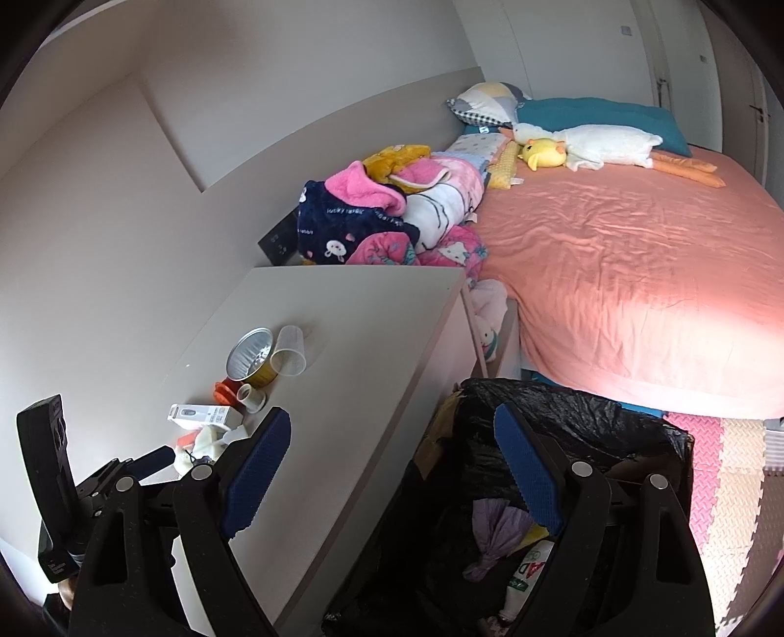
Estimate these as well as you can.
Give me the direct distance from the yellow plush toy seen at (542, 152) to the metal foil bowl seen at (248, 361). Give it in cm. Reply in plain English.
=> Roughly 131.6 centimetres.
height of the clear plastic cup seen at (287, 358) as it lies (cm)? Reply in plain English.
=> I'd say 3.7 centimetres.
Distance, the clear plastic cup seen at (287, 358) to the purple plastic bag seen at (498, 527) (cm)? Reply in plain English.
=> ~39.7 centimetres
